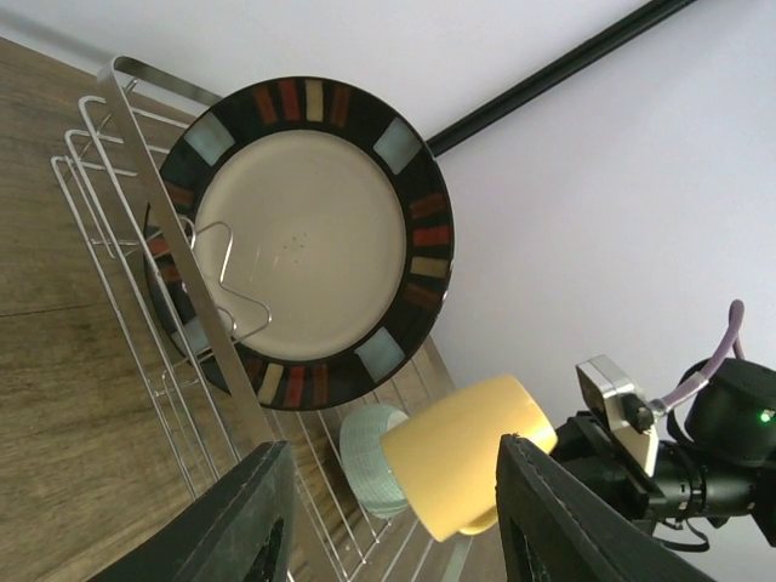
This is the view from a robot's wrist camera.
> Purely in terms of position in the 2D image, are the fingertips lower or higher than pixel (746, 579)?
The fingertips are higher in the 2D image.
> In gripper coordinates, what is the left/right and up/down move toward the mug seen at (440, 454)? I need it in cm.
The gripper should go 3.0 centimetres right and 14.7 centimetres down.
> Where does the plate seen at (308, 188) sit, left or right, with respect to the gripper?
Left for the plate seen at (308, 188).
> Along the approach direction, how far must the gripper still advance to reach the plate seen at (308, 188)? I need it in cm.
Close to 25.8 centimetres.
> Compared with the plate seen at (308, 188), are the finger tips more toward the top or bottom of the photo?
The finger tips are nearer the bottom of the photo than the plate seen at (308, 188).
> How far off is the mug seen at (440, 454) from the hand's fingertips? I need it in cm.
About 22.0 centimetres.
